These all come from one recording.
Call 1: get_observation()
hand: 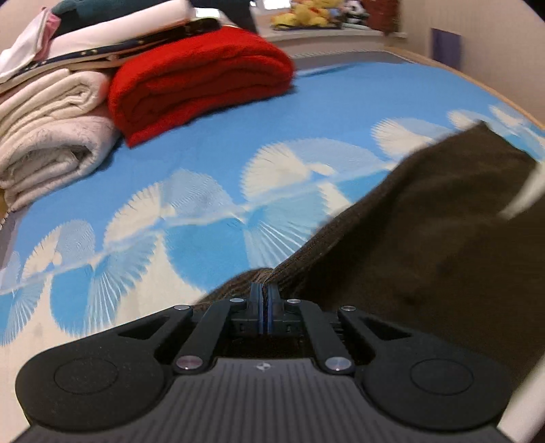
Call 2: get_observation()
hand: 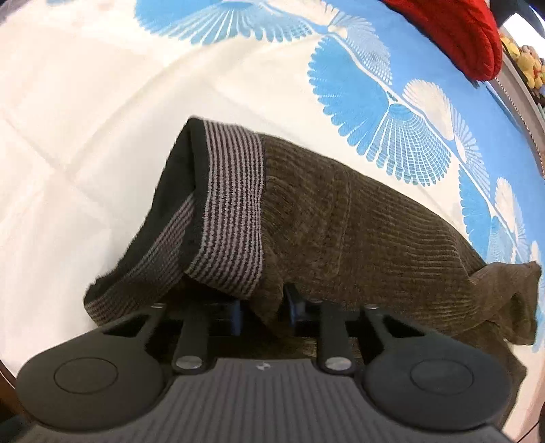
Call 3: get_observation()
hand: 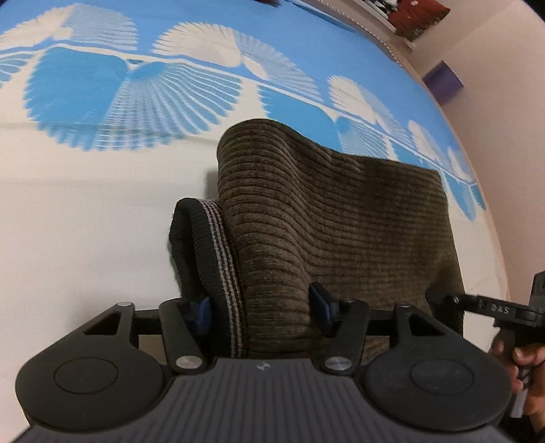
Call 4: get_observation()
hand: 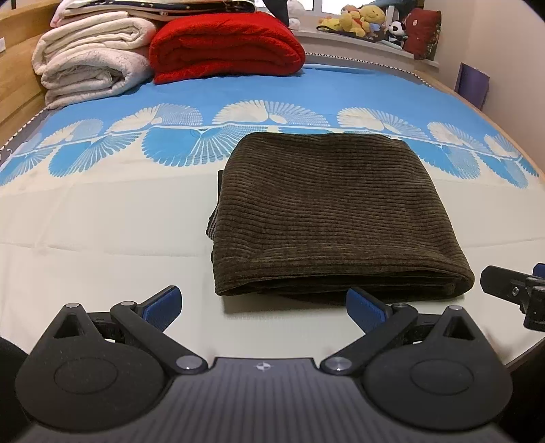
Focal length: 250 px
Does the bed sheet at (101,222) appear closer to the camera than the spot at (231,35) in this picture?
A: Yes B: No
A
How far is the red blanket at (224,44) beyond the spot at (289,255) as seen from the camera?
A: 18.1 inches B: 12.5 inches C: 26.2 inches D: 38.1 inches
A
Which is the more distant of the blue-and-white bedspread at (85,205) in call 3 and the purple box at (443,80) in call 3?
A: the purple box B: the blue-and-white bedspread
A
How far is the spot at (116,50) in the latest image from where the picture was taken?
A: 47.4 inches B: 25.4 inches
B
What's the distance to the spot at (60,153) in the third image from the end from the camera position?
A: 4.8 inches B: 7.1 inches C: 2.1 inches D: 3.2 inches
B
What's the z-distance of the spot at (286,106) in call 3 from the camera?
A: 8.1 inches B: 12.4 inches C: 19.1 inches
B
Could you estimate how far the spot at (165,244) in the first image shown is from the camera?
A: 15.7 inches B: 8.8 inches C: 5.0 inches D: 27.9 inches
A
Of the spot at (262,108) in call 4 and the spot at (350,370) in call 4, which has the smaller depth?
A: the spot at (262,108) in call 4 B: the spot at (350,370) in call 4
B
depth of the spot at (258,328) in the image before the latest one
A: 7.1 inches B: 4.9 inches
B
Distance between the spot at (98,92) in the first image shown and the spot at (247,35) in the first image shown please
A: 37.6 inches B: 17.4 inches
B
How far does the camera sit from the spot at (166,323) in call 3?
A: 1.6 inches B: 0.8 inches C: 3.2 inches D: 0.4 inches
C
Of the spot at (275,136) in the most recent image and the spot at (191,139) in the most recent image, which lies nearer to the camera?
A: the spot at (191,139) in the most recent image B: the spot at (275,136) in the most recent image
B
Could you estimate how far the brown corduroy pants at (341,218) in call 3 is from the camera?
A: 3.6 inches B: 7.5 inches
B
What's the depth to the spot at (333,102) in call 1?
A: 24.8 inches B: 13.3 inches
A
